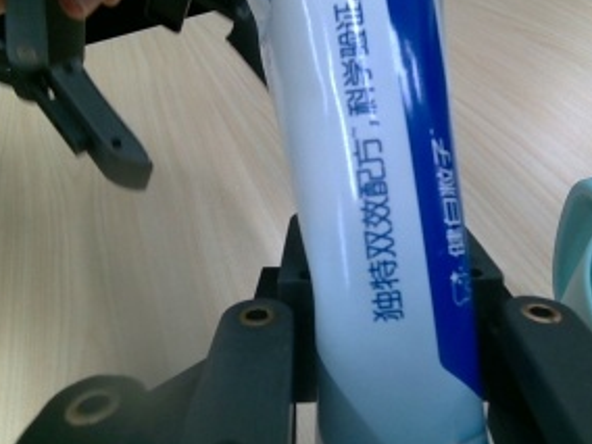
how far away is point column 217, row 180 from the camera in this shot Roughly 33.4 cm from the viewpoint.
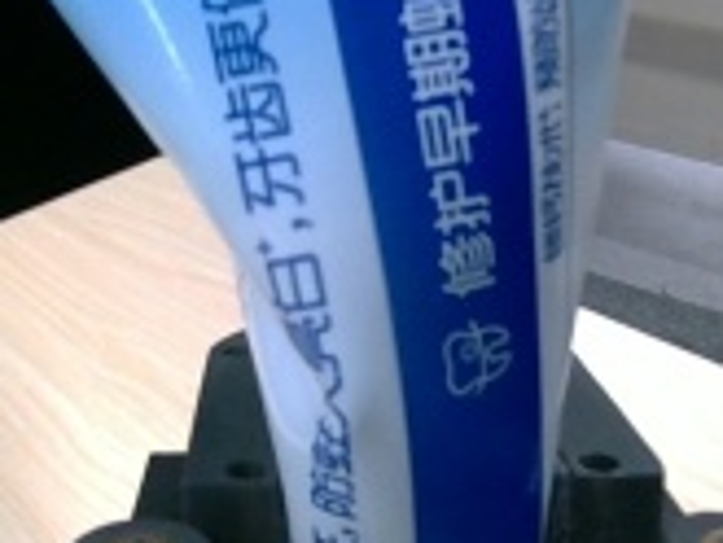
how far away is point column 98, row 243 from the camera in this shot Roughly 59.7 cm from the viewpoint.
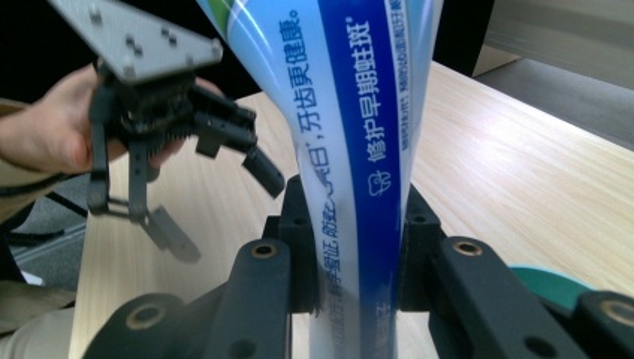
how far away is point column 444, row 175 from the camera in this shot Roughly 37.7 cm from the viewpoint.
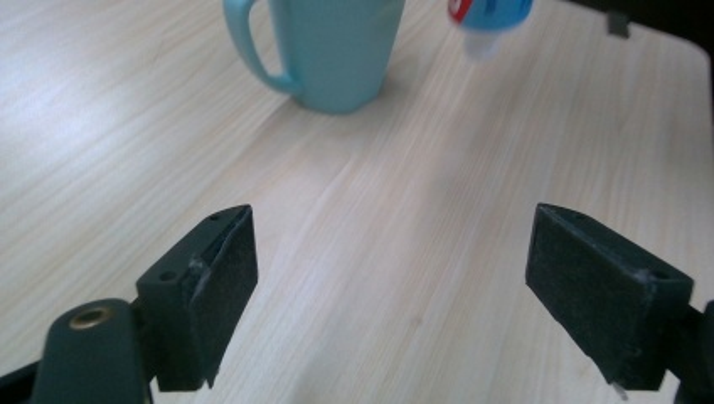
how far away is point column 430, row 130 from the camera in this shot Roughly 26.1 cm from the viewpoint.
